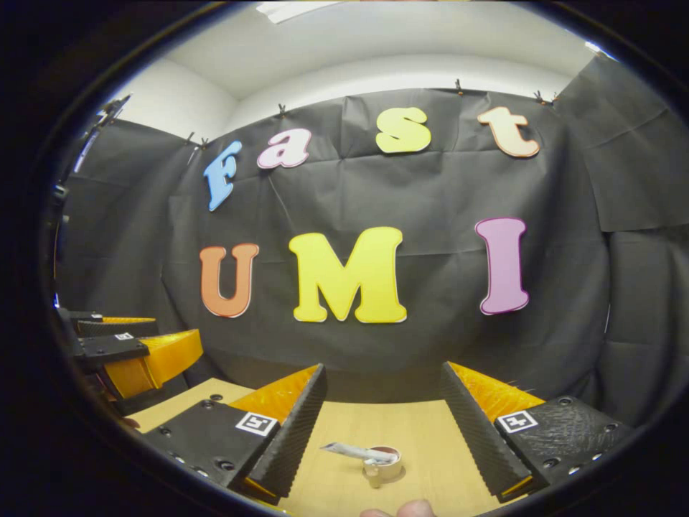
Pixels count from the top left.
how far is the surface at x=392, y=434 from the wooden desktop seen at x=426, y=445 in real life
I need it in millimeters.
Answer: ~102 mm
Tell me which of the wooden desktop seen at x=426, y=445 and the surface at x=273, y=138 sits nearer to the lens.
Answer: the wooden desktop seen at x=426, y=445
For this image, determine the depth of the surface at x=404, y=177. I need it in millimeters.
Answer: ~665 mm
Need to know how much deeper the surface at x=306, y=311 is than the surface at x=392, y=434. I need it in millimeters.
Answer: ~258 mm
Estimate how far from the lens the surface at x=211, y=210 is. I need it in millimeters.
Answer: ~841 mm
